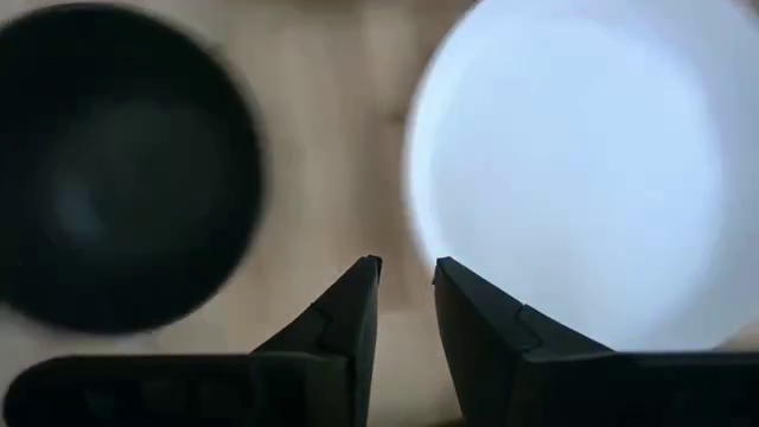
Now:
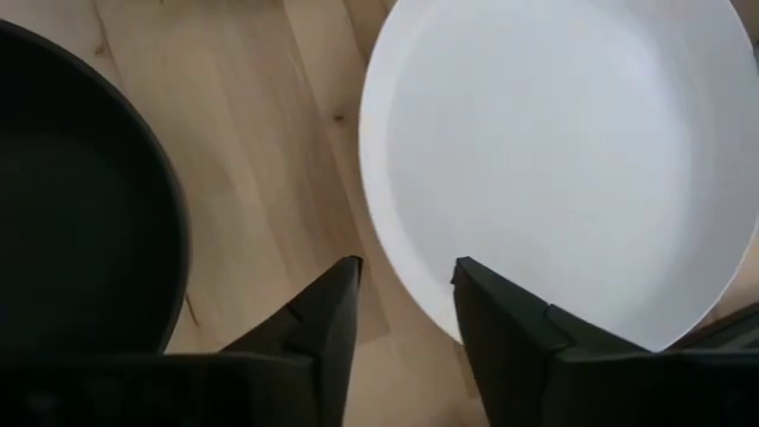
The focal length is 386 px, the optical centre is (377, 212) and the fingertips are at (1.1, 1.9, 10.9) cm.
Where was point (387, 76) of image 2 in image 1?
[442, 85]
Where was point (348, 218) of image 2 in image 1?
[393, 208]
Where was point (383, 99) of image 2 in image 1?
[434, 105]
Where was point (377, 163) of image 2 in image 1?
[423, 160]
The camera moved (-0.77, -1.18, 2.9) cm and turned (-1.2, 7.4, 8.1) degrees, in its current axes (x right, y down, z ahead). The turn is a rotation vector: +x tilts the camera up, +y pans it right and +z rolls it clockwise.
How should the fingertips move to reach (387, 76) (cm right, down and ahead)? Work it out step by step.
In image 1: (442, 85)
Lens distortion: small
With the camera's turn undone = (442, 85) rotated by (1.2, -7.4, -8.1) degrees = (373, 73)
Disparity in x = 373 - 387 = -14 px
Pixels from centre = 373 - 377 = -4 px
Depth = (focal length · move right - pixels from centre · move ahead) / disparity = (386 · (-0.77) - (-4) · 2.9) / (-14) = (-297.22 - (-11.6)) / (-14) = -285.62 / (-14) = 20.4 cm
Right of the camera = (x - centre x) · depth / focal length = (387 - 377) · 20.4 / 386 = 0.5 cm
Down from the camera = (y - centre y) · depth / focal length = (76 - 212) · 20.4 / 386 = -7.2 cm
Offset = (right, down, depth) - fingertips = (0.5, -7.2, 20.4) - (1.1, 1.9, 10.9) = (-0.6, -9.1, 9.5) cm
If I closed now, would that point be between the fingertips? no
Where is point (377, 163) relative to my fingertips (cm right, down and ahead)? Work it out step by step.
In image 1: (423, 160)
Lens distortion: small
With the camera's turn undone = (423, 160) rotated by (1.2, -7.4, -8.1) degrees = (365, 150)
Disparity in y = 150 - 163 = -13 px
Pixels from centre = 150 - 212 = -62 px
Depth = (focal length · move down - pixels from centre · move ahead) / disparity = (386 · (-1.18) - (-62) · 2.9) / (-13) = (-455.48 - (-179.8)) / (-13) = -275.68 / (-13) = 21.2 cm
Right of the camera = (x - centre x) · depth / focal length = (377 - 377) · 21.2 / 386 = 0.0 cm
Down from the camera = (y - centre y) · depth / focal length = (163 - 212) · 21.2 / 386 = -2.7 cm
Offset = (right, down, depth) - fingertips = (0.0, -2.7, 21.2) - (1.1, 1.9, 10.9) = (-1.1, -4.6, 10.3) cm
If I closed now, would that point be between the fingertips? no
